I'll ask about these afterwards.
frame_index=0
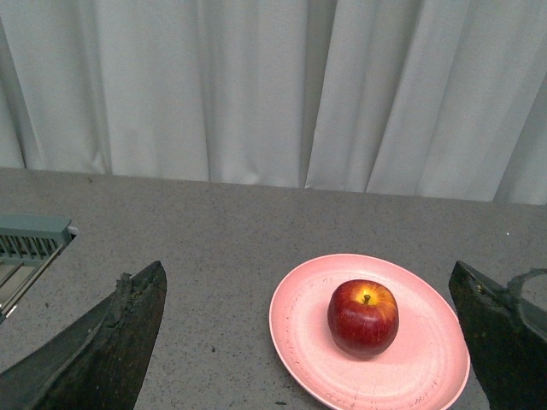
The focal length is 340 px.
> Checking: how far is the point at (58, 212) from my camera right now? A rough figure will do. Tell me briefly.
Approximately 602 mm.
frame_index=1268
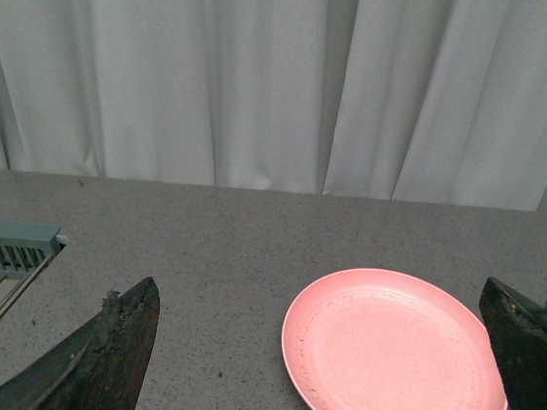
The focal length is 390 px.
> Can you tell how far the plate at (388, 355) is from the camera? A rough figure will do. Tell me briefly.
The plate at (388, 355) sits about 407 mm away.
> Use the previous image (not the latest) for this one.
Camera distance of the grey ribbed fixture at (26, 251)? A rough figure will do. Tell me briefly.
Maybe 579 mm.
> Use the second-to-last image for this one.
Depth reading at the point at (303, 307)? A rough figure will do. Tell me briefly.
The depth is 441 mm.
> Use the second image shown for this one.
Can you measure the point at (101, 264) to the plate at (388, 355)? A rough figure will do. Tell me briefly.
It's about 388 mm.
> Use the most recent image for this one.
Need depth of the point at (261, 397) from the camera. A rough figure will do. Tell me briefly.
Estimated at 366 mm.
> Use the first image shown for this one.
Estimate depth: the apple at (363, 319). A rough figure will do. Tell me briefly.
Approximately 350 mm.
